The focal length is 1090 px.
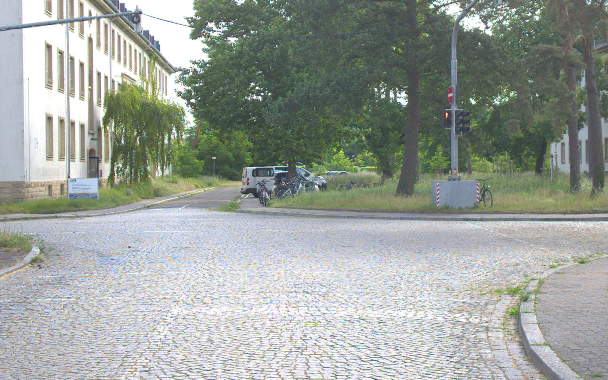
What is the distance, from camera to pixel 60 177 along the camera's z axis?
53.0m

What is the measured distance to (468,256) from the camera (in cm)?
1919

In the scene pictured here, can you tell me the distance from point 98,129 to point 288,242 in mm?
42907

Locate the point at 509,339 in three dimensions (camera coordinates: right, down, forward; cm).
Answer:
(196, 144, 1024)

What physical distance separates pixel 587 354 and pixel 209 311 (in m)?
4.45

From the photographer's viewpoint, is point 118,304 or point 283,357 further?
point 118,304

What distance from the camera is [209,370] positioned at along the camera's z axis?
822 centimetres

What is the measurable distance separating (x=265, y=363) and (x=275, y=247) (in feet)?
39.6

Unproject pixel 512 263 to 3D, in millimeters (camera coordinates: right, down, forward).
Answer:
(3465, 1272, 17895)

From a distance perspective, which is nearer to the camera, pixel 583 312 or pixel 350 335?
pixel 350 335

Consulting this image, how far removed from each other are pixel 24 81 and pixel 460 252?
31.9 meters

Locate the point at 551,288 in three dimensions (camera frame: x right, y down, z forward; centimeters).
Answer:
(311, 127, 1355)

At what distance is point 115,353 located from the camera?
8.97 meters

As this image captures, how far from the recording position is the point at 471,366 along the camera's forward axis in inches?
344

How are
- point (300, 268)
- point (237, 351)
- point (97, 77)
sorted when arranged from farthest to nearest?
1. point (97, 77)
2. point (300, 268)
3. point (237, 351)

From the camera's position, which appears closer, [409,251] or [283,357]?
[283,357]

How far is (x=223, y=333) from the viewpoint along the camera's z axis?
992 cm

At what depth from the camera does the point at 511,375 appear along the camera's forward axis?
8.42 m

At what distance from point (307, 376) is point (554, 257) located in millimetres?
12005

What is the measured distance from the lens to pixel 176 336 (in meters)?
9.88

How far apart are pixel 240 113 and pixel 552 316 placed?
45.3 meters

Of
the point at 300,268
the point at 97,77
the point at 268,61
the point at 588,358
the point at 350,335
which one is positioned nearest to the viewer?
the point at 588,358

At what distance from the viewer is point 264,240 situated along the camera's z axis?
23.0 m
